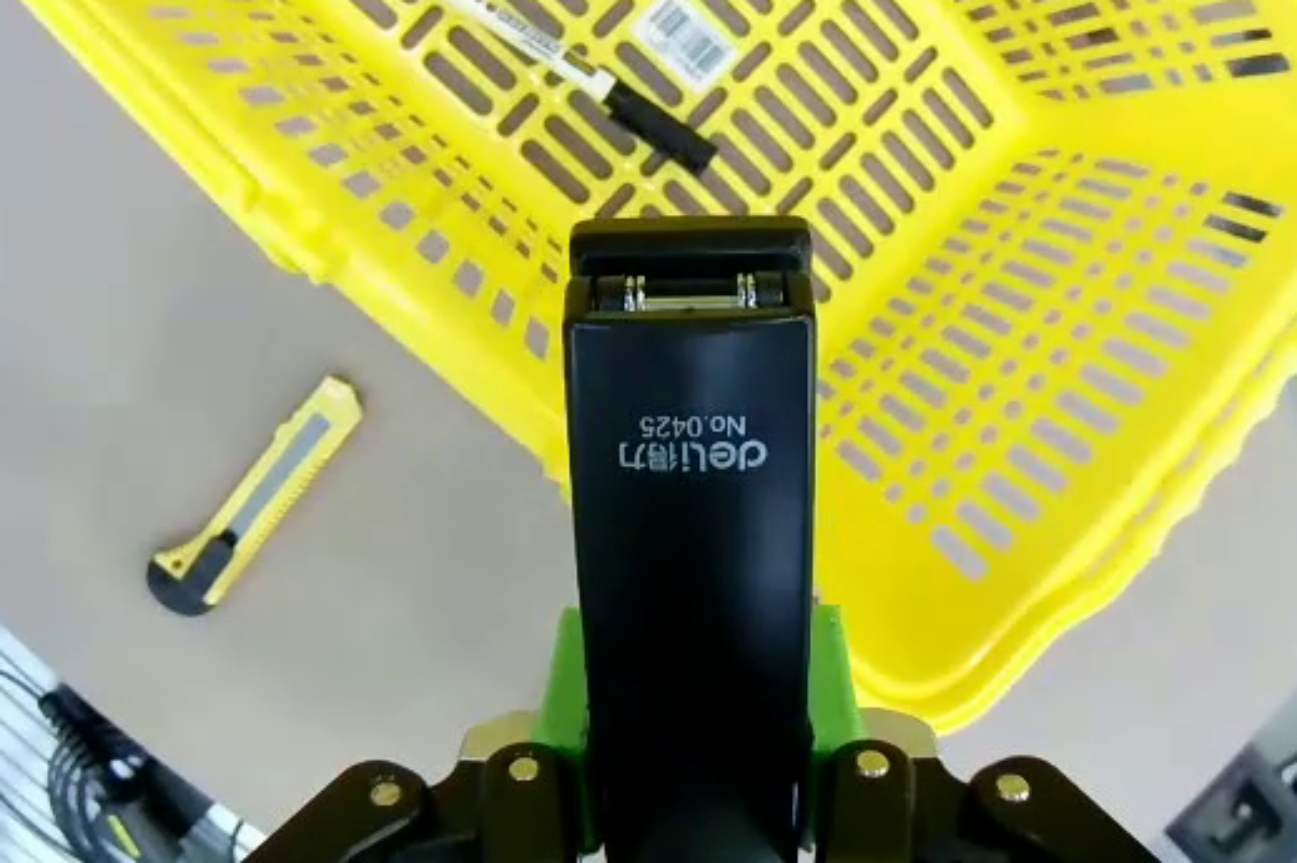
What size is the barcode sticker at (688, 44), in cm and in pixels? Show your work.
True span ≈ 4.1 cm
Opposite edges: (650, 6), (719, 76)
Apparent span = √((719 − 650)² + (76 − 6)²) = 98 px
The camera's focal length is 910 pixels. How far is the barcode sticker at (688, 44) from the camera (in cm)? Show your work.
Distance from the camera = focal length × true span ÷ apparent span = 910 × 4.1 ÷ 98 = 38.1 cm
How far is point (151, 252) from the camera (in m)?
0.342
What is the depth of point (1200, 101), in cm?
28.5
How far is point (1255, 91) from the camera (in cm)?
25.9
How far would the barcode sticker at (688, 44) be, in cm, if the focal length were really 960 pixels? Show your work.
Distance from the camera = focal length × true span ÷ apparent span = 960 × 4.1 ÷ 98 = 40.2 cm
